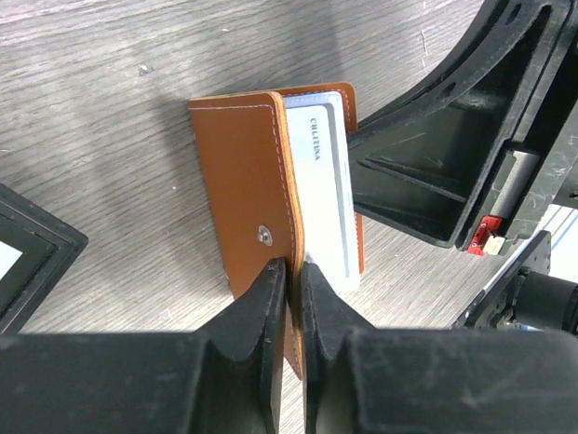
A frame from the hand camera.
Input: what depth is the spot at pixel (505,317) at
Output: 44.9 centimetres
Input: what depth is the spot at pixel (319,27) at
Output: 22.5 centimetres
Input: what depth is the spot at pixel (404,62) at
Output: 27.7 centimetres
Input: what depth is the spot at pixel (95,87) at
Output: 16.0 centimetres
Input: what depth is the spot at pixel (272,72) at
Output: 21.1 centimetres
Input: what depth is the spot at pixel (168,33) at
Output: 17.4 centimetres
